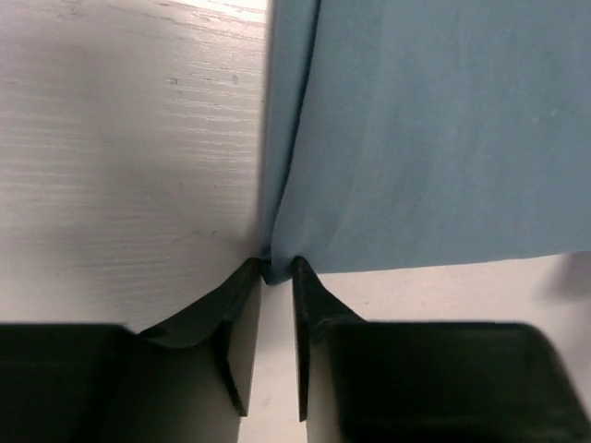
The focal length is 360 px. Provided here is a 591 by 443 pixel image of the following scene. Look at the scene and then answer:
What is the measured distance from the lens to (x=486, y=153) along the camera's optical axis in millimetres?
171

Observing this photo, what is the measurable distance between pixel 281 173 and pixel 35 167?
0.078m

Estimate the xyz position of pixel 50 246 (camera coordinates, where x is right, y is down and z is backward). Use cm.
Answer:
(-7.8, 0.7, -11.8)

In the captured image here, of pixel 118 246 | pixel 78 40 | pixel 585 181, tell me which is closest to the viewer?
pixel 78 40

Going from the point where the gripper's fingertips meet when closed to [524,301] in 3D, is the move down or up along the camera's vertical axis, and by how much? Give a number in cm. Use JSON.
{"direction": "down", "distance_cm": 3.8}

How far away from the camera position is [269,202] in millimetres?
139

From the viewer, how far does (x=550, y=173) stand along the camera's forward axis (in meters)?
0.195

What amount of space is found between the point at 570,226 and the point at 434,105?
0.151 m

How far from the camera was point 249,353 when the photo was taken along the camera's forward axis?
0.363ft

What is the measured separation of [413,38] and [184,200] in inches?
3.98

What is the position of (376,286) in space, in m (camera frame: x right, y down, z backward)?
(0.045, 0.032, -0.188)

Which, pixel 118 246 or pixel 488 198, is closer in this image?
pixel 118 246

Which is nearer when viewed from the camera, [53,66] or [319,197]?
[53,66]

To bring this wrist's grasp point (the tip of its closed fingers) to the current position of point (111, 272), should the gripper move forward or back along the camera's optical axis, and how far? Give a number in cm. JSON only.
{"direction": "back", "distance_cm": 2.0}

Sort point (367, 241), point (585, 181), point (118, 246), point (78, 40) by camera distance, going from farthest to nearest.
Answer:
point (585, 181)
point (367, 241)
point (118, 246)
point (78, 40)

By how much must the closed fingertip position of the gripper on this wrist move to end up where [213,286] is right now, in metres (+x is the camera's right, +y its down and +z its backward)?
(-0.025, 0.009, 0.000)

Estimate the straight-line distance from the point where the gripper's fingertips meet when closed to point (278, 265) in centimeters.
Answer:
0.4

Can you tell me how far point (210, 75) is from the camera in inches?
4.39

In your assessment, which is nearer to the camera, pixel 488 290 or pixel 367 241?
pixel 367 241

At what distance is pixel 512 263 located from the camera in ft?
0.747

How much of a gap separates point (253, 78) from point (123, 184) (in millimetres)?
54

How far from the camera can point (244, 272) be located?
4.85 inches

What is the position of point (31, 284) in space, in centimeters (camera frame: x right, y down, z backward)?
(-8.7, 2.0, -12.2)

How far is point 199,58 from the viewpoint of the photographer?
4.26 inches

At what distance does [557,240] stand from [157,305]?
24.1cm

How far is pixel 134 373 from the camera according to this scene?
0.129ft

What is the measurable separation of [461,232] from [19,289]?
194 mm
